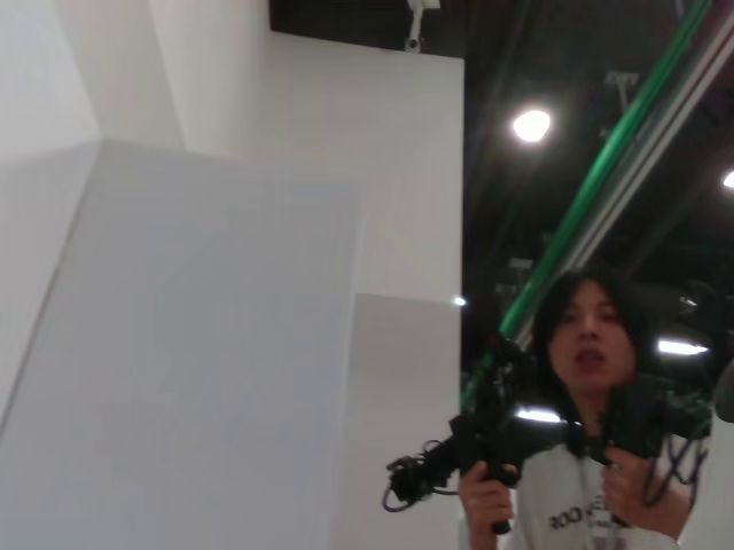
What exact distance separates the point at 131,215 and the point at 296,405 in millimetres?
346

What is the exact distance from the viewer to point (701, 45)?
8.165 feet

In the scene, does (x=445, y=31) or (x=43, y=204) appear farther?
(x=445, y=31)

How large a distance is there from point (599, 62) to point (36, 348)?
3.276 m

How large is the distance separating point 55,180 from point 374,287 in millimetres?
1358

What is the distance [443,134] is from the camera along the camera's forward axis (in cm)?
247.6

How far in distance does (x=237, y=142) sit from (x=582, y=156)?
2516 millimetres

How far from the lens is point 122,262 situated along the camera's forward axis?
0.914 metres

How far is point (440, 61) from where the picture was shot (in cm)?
265.0

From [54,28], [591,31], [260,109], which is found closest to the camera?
[54,28]

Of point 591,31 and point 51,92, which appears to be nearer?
point 51,92

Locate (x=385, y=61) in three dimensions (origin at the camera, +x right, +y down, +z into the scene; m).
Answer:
(0.098, -0.808, 2.603)

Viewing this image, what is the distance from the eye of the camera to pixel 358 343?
6.740 feet

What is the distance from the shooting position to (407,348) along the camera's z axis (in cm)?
206.9

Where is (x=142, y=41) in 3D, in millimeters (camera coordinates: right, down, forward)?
(-360, -395, 1173)

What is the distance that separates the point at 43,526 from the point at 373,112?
1.956 m

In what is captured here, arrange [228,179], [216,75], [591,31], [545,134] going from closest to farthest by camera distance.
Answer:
[228,179], [216,75], [591,31], [545,134]

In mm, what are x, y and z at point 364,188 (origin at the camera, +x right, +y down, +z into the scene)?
(7, -135, 1041)

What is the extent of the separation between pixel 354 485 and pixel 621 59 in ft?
8.496

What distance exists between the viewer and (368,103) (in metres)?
2.487

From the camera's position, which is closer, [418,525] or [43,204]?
[43,204]

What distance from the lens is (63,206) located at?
895 millimetres

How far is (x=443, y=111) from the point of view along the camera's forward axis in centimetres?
252.9
